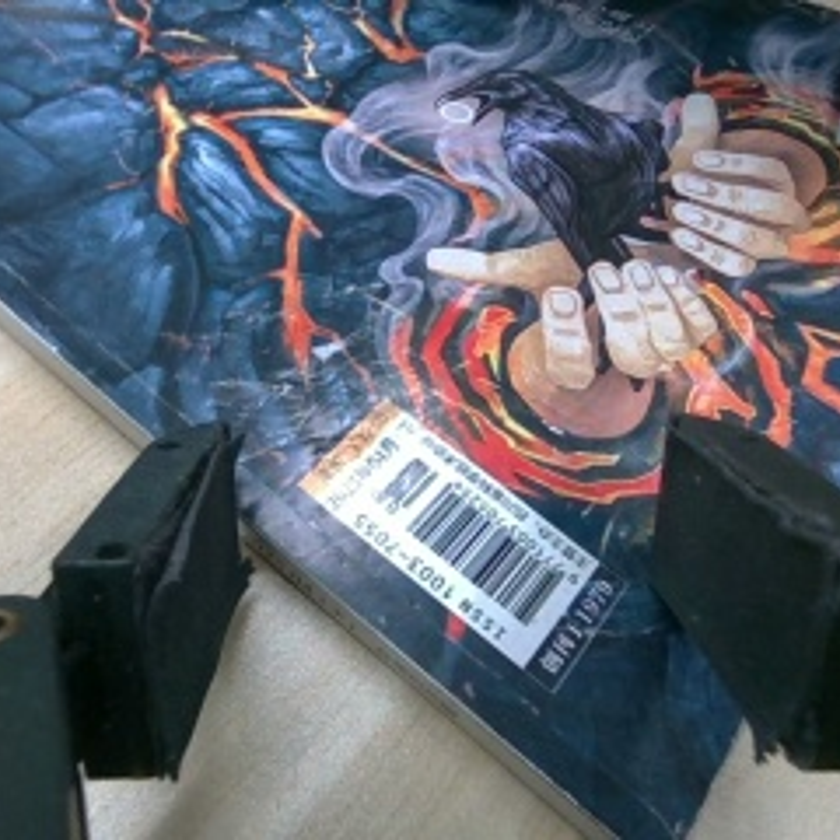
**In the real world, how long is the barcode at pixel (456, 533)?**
Roughly 1.8 cm

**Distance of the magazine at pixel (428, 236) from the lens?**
Roughly 13.0 cm

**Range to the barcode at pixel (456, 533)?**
Roughly 9.7 cm

